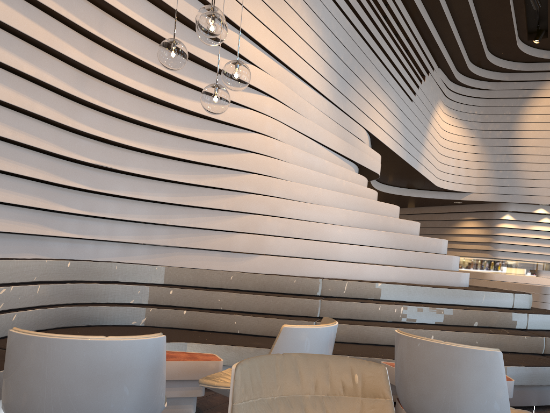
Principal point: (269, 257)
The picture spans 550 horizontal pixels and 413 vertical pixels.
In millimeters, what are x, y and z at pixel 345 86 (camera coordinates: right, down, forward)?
(916, -2056, 5701)

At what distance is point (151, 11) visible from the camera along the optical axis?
10.4 feet

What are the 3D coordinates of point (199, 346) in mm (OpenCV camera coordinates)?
(-537, 680, 3632)

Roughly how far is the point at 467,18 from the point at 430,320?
260 inches

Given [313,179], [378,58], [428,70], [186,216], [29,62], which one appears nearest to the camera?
[29,62]

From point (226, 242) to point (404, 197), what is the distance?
26.4 feet

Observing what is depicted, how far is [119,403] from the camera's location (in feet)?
5.58

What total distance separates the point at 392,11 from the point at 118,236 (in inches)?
223

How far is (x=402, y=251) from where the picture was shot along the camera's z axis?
5044 millimetres

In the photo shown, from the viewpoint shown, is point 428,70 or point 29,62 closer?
point 29,62

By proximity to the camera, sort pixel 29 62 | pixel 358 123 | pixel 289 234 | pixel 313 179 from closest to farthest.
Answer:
pixel 29 62
pixel 289 234
pixel 313 179
pixel 358 123

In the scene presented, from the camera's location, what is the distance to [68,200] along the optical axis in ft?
11.3

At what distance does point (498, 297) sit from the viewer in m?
4.95

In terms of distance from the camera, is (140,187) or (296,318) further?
(296,318)

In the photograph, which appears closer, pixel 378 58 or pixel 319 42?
pixel 319 42

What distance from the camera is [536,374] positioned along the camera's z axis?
3890 mm

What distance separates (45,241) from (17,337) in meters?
2.06

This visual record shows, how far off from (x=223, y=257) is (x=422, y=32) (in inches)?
258

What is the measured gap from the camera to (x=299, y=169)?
15.3ft

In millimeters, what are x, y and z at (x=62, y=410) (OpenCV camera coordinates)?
(-715, 526, 1637)

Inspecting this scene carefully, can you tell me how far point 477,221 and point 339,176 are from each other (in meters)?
7.46

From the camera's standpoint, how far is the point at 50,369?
1.62m

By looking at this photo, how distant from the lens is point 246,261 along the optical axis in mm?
4304
